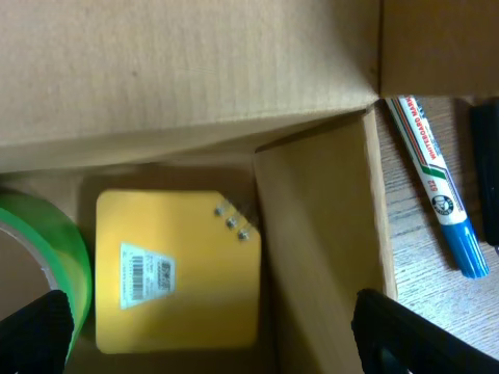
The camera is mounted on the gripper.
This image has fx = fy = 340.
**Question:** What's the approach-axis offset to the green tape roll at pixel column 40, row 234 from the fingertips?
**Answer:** Approx. 35 millimeters.

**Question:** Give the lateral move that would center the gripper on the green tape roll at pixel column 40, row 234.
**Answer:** Left by 66 millimeters.

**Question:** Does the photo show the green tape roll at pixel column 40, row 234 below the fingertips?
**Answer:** No.

